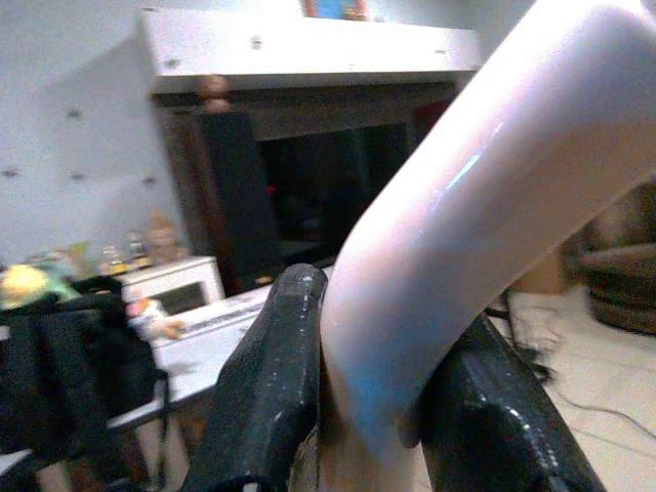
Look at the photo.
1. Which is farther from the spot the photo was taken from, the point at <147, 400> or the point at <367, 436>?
the point at <147, 400>
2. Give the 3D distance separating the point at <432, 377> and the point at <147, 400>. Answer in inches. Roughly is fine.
35 inches
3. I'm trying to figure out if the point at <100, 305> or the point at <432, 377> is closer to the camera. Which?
the point at <432, 377>
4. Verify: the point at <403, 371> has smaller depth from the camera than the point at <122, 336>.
yep
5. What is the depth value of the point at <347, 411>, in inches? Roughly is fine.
3 inches
